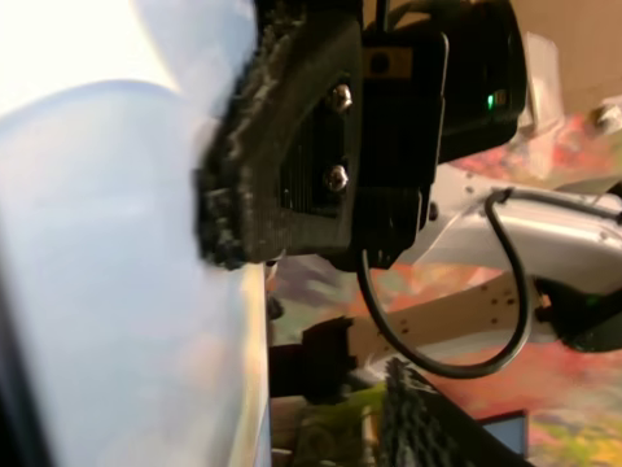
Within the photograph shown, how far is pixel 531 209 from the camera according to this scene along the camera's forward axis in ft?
0.994

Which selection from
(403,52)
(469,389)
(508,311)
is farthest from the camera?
(469,389)

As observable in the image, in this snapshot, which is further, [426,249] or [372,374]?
[372,374]

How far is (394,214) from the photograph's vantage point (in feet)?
0.441

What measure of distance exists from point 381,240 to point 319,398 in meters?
0.405

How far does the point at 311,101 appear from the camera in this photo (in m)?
0.100

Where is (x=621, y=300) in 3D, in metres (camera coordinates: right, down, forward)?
(0.241, 0.052, 0.333)

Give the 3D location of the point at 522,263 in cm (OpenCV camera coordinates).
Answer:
(14.3, 2.1, 28.8)

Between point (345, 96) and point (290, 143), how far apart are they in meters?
0.027

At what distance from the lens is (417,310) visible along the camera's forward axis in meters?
0.448

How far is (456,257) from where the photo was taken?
0.297 m

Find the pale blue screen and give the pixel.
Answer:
[74, 260]

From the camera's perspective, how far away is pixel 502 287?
41.1 centimetres

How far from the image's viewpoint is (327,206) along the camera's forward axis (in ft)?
0.380

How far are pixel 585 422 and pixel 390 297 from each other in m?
1.152

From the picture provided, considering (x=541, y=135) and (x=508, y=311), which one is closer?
(x=508, y=311)

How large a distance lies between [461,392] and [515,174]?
3.068ft

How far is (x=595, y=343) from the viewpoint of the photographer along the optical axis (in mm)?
364
